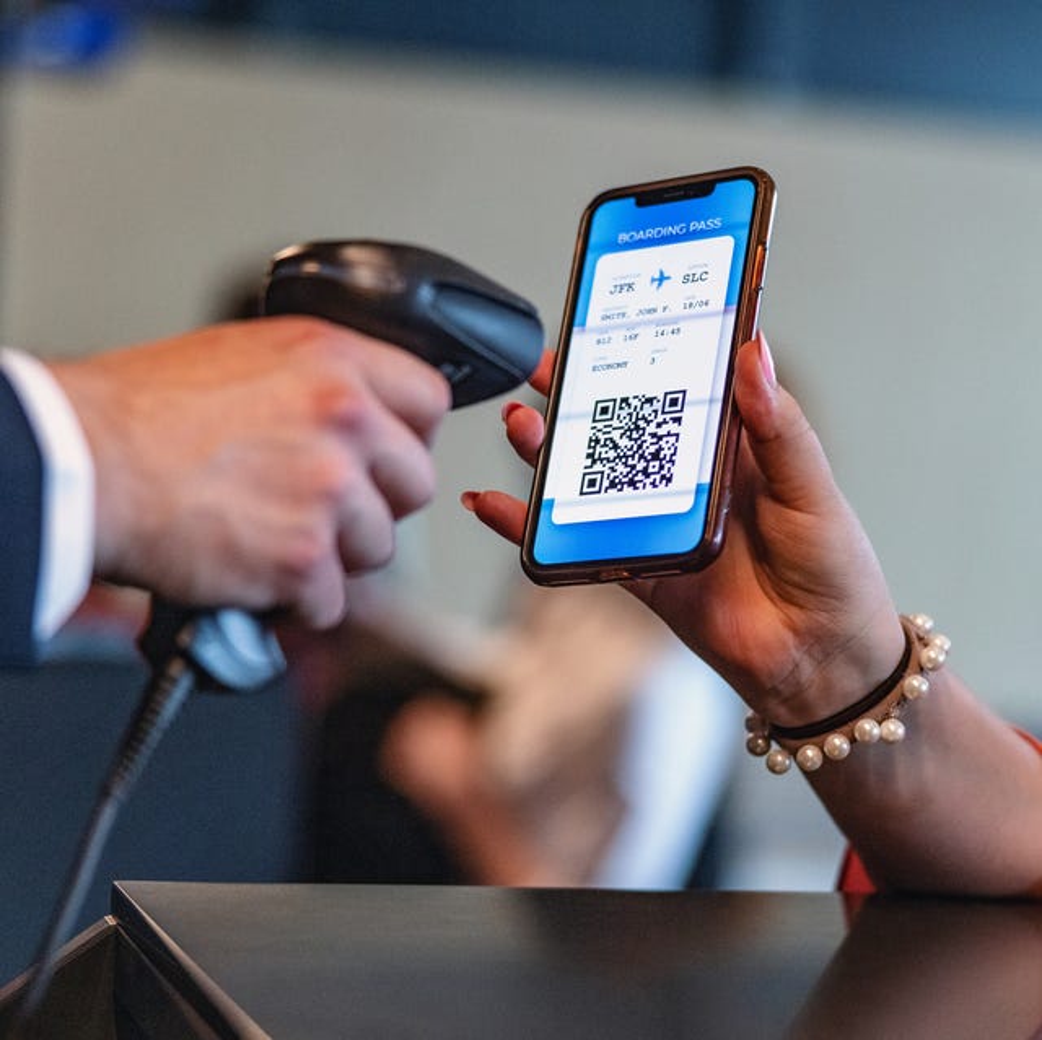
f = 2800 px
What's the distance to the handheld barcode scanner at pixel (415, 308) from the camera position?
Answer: about 0.950 m
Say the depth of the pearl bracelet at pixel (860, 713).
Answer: about 0.989 m
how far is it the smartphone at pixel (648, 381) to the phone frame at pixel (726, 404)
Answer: about 0.034 m
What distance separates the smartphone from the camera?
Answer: about 0.945 m
